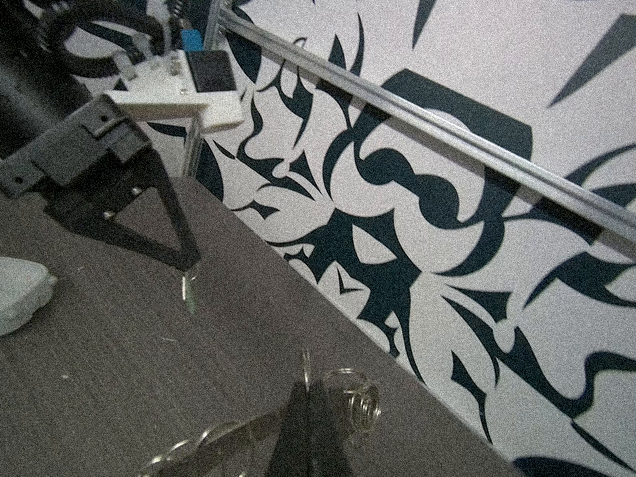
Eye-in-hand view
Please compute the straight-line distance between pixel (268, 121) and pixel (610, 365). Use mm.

789mm.

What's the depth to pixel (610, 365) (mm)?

435mm.

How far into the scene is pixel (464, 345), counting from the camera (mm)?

539mm.

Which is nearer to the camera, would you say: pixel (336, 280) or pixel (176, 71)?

Pixel (176, 71).

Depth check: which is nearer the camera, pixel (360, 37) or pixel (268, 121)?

Pixel (360, 37).

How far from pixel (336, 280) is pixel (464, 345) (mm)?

293mm.

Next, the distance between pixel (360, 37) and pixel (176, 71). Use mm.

472mm.

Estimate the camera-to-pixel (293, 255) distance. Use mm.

712mm.

